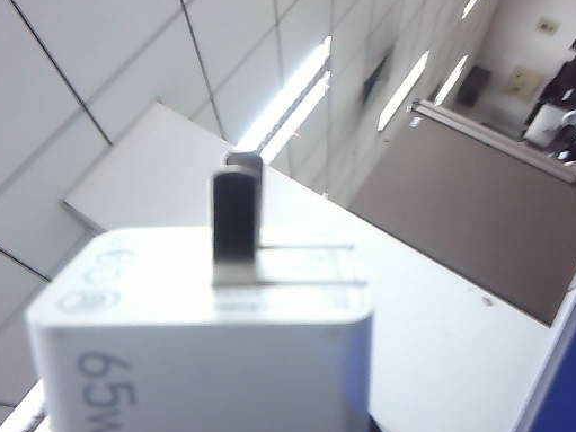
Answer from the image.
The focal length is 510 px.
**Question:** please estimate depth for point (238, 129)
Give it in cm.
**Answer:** 328

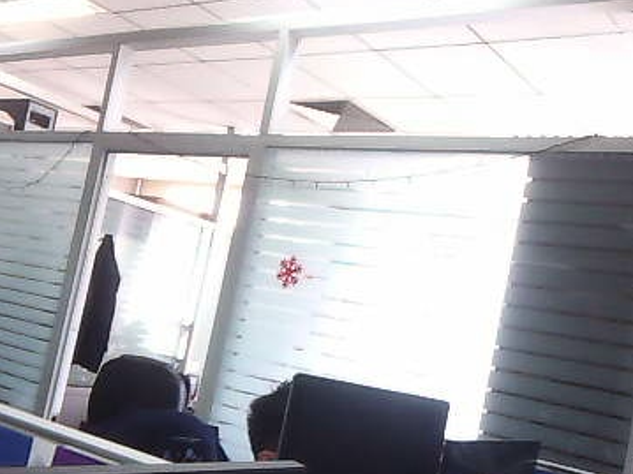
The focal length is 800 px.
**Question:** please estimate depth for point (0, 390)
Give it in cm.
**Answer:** 334

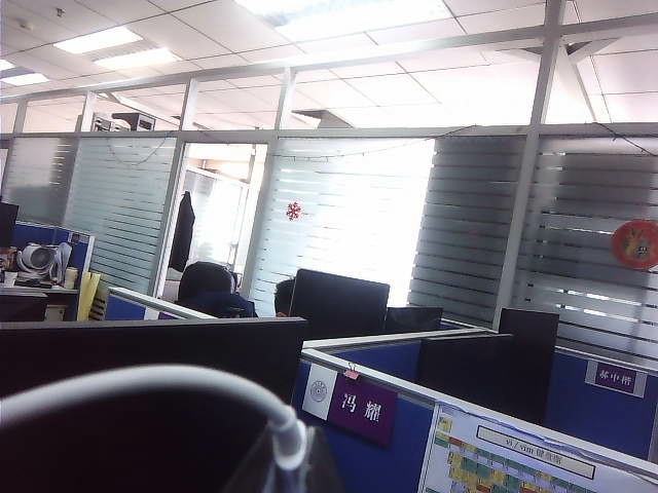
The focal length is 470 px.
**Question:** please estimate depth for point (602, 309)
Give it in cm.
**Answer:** 162

